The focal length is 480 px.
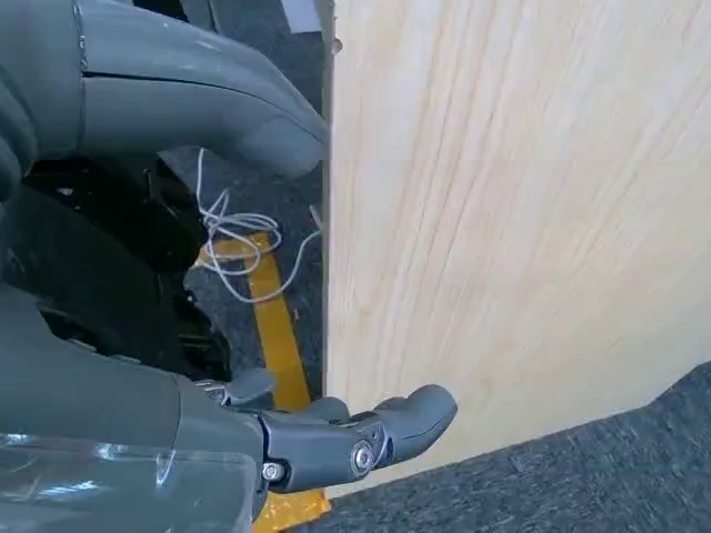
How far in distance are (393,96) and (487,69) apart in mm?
47

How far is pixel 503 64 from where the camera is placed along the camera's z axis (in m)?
0.234

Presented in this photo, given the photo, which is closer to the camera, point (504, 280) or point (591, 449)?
point (504, 280)

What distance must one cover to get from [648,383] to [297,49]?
140.5 centimetres

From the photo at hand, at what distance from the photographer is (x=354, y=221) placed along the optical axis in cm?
28.4

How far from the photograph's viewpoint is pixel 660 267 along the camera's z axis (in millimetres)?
447

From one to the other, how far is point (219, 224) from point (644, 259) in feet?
2.738

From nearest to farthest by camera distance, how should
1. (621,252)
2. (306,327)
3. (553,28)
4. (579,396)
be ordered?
1. (553,28)
2. (621,252)
3. (579,396)
4. (306,327)

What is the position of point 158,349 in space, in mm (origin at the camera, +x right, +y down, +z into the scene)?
(-126, 53, 299)

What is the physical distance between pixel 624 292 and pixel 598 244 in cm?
11.1

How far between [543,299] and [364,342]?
163 millimetres

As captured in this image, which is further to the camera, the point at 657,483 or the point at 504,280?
the point at 657,483

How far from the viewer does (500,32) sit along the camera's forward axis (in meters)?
0.220

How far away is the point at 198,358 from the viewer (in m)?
0.350

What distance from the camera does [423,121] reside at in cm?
24.5

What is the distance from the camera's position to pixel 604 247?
39.0 cm

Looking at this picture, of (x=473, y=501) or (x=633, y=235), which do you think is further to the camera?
(x=473, y=501)

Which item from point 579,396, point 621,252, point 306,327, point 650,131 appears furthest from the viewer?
point 306,327

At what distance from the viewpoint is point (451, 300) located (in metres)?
0.384

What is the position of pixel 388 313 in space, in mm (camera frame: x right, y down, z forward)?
(24, 36, 371)

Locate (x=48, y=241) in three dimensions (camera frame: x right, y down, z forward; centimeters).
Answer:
(-16.8, -1.4, 25.1)

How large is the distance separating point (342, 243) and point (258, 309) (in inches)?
26.58

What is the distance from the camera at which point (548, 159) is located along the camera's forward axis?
0.962 feet
